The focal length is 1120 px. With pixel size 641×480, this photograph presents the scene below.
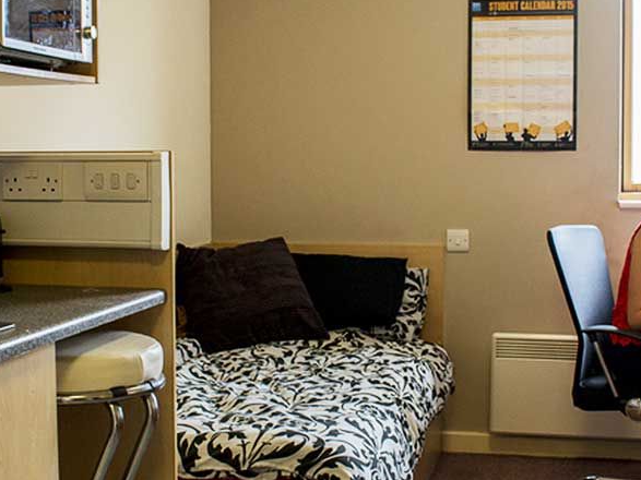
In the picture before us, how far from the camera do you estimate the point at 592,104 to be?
174 inches

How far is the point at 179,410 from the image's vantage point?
3024 mm

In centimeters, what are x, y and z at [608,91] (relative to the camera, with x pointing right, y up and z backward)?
(113, 58, -441)

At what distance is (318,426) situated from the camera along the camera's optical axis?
112 inches

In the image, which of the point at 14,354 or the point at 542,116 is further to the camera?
the point at 542,116

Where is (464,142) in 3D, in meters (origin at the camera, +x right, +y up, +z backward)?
(0.58, 0.39, -4.51)

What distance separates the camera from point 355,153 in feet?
15.1

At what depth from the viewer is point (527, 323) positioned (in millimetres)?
4528

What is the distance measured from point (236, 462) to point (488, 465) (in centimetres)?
194

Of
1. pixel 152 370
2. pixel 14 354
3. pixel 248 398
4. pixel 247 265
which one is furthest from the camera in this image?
pixel 247 265

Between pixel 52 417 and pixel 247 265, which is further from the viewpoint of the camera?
pixel 247 265

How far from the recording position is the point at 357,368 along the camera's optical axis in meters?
3.62

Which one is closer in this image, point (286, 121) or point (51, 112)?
point (51, 112)

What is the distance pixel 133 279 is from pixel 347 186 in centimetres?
218

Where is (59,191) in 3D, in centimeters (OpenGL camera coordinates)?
(-58, 11, -250)

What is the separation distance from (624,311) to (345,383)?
1.02 m

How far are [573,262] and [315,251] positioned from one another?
1206 millimetres

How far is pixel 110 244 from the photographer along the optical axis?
2.49m

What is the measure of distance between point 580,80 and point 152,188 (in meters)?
2.47

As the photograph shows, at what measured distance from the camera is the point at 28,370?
1997mm

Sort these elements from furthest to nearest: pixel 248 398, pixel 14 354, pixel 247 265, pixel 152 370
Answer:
pixel 247 265
pixel 248 398
pixel 152 370
pixel 14 354

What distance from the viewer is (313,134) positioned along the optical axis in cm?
463

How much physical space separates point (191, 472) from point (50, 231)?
2.26 ft
